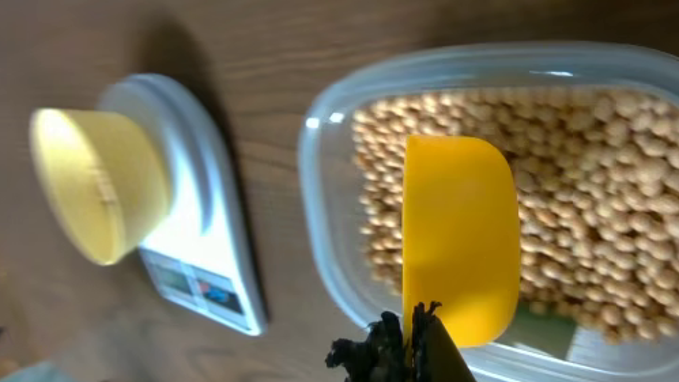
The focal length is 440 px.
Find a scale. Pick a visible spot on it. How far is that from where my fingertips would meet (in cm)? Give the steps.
Where the fingertips would meet: pixel (393, 358), depth ≈ 9.5 cm
Scale: pixel (195, 252), depth ≈ 37.1 cm
Forward = object depth - fingertip depth = 37.1 - 9.5 = 27.6 cm
Right of the fingertips ≈ -16.7 cm
Down from the fingertips ≈ 1.3 cm
Total distance = √(forward² + right² + down²) = √(27.6² + (-16.7)² + 1.3²) = 32.3 cm
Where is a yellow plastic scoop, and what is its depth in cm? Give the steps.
Location: (460, 219)
Edges: (461, 137), (461, 345)
Size in pixels = 345 - 137 = 208 px
Physical size ≈ 5.8 cm
Depth = focal length · physical size / size in pixels = 440 · 5.8 / 208 = 12.3 cm
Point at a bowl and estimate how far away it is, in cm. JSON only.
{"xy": [645, 377], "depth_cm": 14.1}
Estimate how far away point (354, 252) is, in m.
0.208
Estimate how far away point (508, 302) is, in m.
0.117
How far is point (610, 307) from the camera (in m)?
0.158
